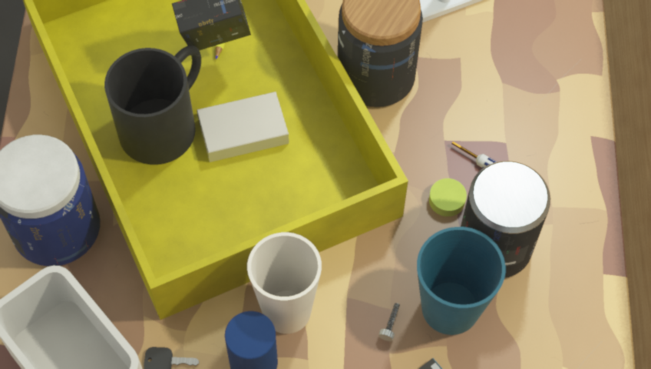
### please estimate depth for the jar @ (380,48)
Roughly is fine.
Looks like 117 cm.

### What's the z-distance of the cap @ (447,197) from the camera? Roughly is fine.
120 cm, roughly.

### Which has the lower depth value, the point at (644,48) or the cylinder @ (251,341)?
The nearer one is the cylinder @ (251,341).

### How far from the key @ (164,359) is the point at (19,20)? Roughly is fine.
Around 125 cm.

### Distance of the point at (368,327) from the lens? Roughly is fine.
The camera is 115 cm from the point at (368,327).

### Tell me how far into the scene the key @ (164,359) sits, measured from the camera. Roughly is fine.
113 cm or so.

